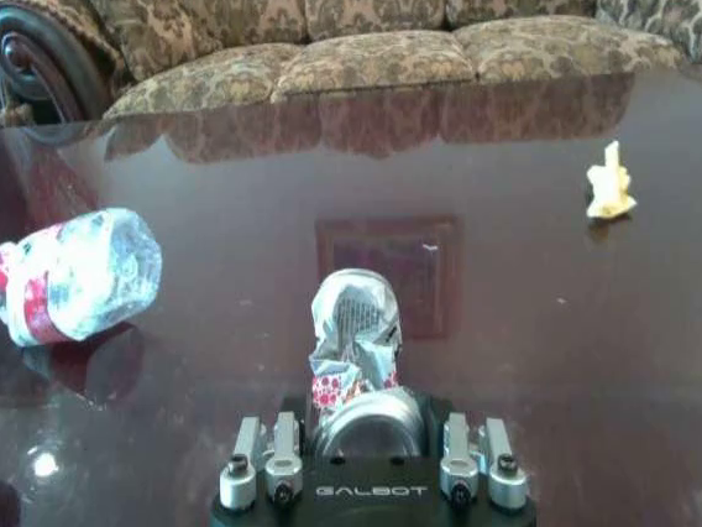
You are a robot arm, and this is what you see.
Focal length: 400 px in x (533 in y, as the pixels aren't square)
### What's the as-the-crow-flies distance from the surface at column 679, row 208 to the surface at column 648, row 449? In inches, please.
That's roughly 10.5 inches.

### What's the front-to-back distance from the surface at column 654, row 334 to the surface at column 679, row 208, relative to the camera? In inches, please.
Estimated 4.6 inches.

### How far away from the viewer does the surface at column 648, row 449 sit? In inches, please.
Maybe 8.8 inches.

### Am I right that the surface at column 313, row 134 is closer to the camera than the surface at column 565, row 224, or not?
no

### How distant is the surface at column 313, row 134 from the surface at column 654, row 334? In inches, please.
I get 19.4 inches.

